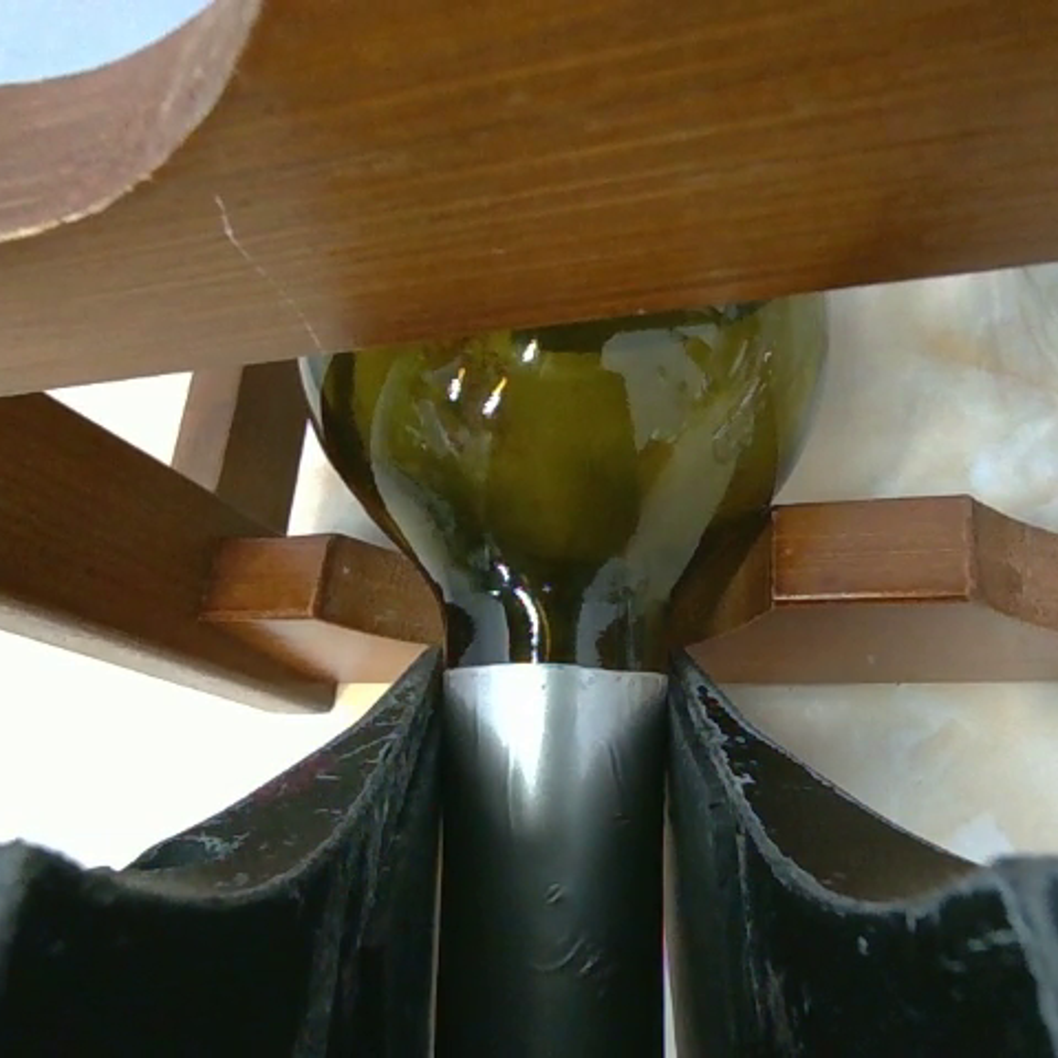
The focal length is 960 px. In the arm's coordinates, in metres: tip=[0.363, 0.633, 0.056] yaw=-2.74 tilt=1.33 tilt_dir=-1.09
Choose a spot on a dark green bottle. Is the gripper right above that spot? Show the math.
Dark green bottle: at (563, 457)
Where the gripper would land: (561, 666)
Gap right in the image ≈ 0.019 m
Gap up in the image ≈ 0.004 m
Image right, in the arm's axes = (cos(yaw), sin(yaw)) = (cos(-2.74), sin(-2.74)) = (-0.920, -0.391)
Image up, in the arm's axes = (-sin(yaw), cos(yaw)) = (0.391, -0.920)
Move = gap right · image right + gap up · image up = 0.019 · (-0.920, -0.391) + 0.004 · (0.391, -0.920) = (-0.016, -0.011) m
Goal = tip + move = (0.363, 0.633) + (-0.016, -0.011) = (0.347, 0.622) m
Distance to move = √((-0.016)² + (-0.011)²) = 0.019 m
Lined up (within 0.02 m)? 0.019 < 0.02, so yes
